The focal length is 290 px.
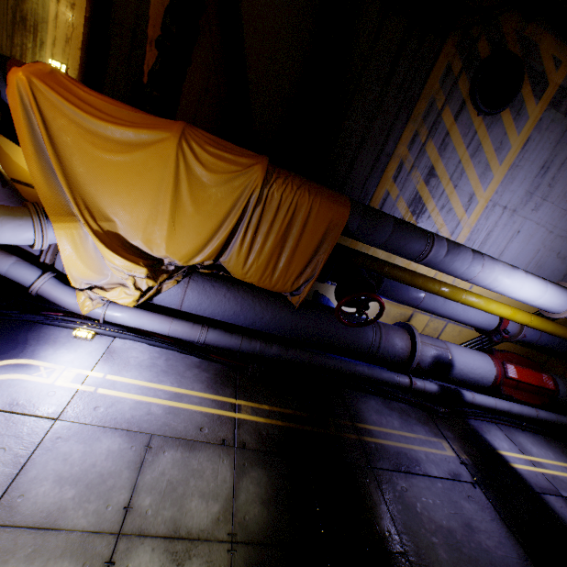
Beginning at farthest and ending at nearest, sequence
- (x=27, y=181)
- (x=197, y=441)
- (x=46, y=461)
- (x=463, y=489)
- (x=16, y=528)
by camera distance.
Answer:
(x=27, y=181)
(x=463, y=489)
(x=197, y=441)
(x=46, y=461)
(x=16, y=528)

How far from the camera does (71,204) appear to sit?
10.1ft

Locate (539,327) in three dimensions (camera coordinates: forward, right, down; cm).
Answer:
(519, 455, 79)

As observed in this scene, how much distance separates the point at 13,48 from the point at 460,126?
20.7 feet

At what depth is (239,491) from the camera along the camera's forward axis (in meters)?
2.41

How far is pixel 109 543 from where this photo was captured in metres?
1.83

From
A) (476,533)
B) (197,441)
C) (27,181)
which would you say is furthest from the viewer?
(27,181)

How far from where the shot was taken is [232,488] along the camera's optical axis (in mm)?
2407

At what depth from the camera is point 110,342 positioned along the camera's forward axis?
337cm

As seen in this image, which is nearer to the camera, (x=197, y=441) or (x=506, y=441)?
(x=197, y=441)

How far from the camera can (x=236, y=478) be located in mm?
2493

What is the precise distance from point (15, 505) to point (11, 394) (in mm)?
952

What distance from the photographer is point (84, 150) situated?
3053 mm

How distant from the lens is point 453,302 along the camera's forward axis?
5.21 metres

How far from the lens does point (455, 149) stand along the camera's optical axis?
15.9 ft

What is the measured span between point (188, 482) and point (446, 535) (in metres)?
2.45

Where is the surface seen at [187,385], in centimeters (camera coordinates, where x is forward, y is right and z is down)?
(322, -105, 112)

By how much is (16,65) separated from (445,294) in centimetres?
593

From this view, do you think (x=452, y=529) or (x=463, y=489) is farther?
(x=463, y=489)

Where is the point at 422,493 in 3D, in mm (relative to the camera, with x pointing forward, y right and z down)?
(3073, 1462, 2205)

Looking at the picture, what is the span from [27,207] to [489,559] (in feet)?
18.0

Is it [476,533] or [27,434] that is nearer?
[27,434]

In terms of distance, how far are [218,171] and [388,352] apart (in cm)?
369
